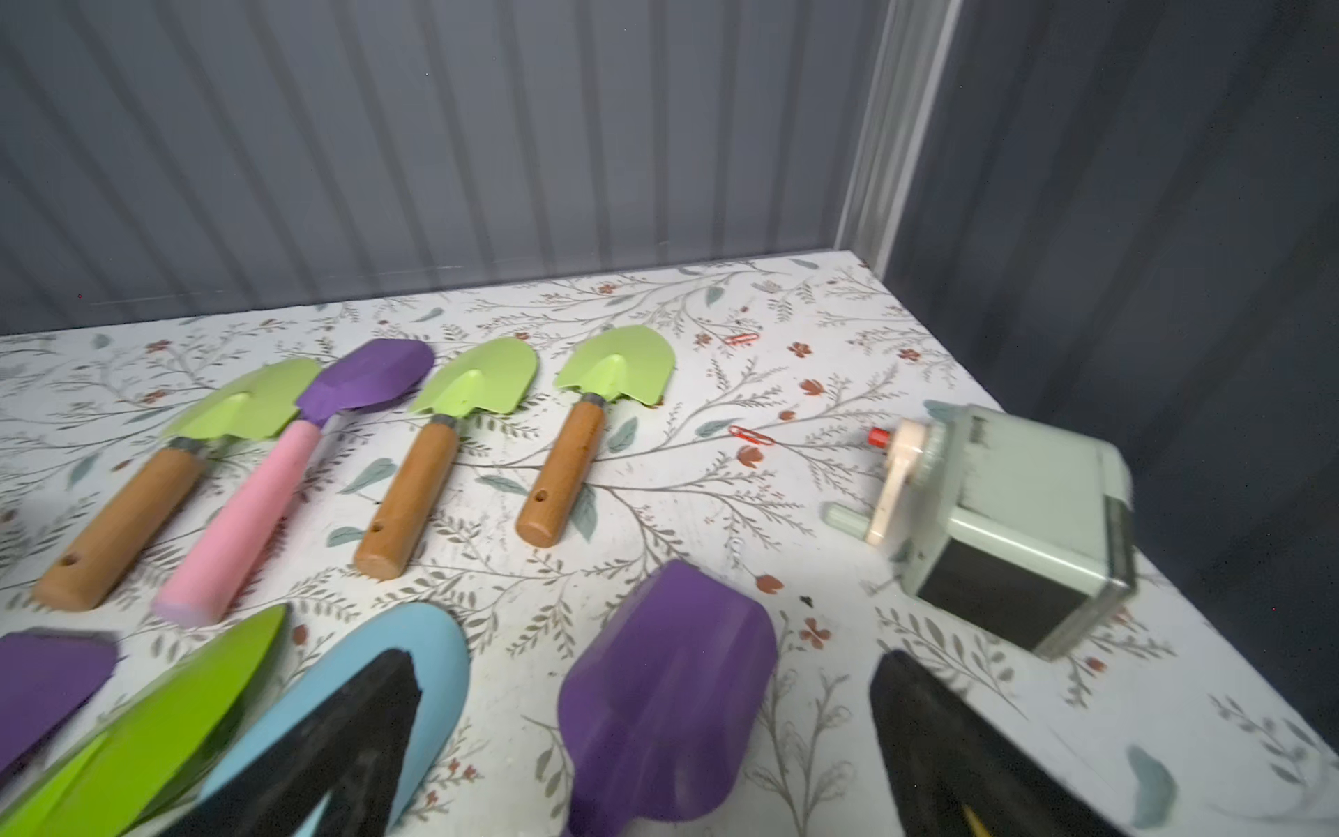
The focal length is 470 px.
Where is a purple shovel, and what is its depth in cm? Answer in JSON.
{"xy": [667, 681], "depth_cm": 16.9}
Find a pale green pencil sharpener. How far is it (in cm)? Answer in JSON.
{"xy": [1015, 553], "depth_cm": 16.7}
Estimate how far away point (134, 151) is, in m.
0.37
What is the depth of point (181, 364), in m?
0.36
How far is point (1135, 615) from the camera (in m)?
0.20
